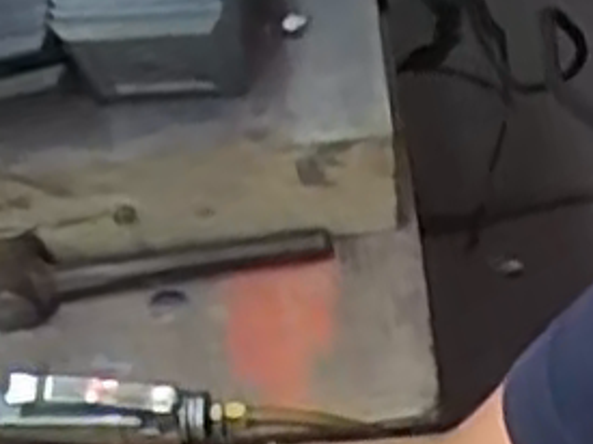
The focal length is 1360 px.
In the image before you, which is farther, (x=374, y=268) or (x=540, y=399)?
(x=374, y=268)

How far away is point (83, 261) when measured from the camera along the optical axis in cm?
75.1

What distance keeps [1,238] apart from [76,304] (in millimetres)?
57

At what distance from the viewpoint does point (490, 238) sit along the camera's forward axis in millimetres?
1645

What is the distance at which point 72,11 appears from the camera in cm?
68.3

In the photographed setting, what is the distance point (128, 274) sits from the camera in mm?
752

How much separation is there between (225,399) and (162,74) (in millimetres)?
181

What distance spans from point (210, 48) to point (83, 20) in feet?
0.23

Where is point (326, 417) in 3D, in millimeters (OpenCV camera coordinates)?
(15, 98, 678)

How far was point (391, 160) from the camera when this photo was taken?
72.6cm

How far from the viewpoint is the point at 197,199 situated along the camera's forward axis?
2.430ft

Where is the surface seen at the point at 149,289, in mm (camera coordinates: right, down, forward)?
(-80, 37, 751)

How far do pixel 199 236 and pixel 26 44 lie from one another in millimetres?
142

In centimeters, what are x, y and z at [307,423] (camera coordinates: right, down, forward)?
(0.5, 10.0, 67.3)

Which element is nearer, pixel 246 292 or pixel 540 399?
pixel 540 399

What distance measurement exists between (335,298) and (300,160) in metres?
0.08

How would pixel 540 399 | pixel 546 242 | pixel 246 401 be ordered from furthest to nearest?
pixel 546 242 → pixel 246 401 → pixel 540 399

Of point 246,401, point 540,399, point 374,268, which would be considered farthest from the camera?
point 374,268

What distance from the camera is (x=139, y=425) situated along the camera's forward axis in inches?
26.12

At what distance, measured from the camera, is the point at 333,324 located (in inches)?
28.13

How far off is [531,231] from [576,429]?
1.35 m

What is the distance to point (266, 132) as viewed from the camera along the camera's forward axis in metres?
0.72
